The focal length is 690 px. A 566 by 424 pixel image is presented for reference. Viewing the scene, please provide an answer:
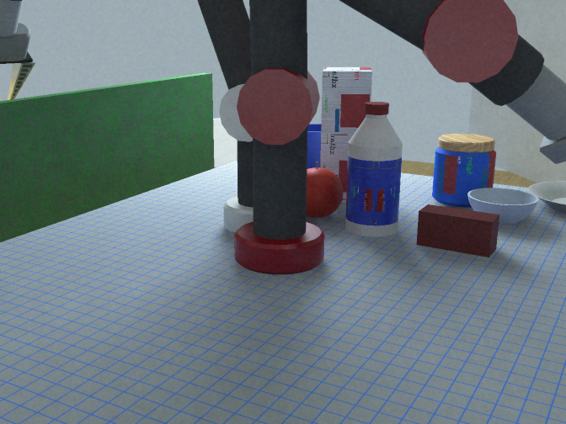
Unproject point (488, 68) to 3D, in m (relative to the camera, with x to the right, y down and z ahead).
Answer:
(0.183, -0.128, 0.621)

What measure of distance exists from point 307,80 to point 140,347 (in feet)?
1.100

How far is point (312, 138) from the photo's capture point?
1.164 metres

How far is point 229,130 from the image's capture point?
0.868 meters

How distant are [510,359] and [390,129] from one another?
14.69 inches

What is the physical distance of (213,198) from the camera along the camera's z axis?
1.066 meters

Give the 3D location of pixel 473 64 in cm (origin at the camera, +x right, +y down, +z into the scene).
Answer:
(17.0, -13.2, 62.2)

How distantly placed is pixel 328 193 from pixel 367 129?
11.2 cm

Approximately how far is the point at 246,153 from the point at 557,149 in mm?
368

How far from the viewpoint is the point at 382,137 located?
866mm

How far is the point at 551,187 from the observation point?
3.558 ft

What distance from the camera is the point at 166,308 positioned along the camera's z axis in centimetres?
67.6

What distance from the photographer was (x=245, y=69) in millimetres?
854

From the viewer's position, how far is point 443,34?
61.8cm

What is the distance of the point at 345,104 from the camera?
39.51 inches

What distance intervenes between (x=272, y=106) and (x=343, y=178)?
33.8 centimetres

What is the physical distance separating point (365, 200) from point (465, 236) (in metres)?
0.131

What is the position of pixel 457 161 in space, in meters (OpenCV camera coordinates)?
(0.252, -0.074, 1.009)
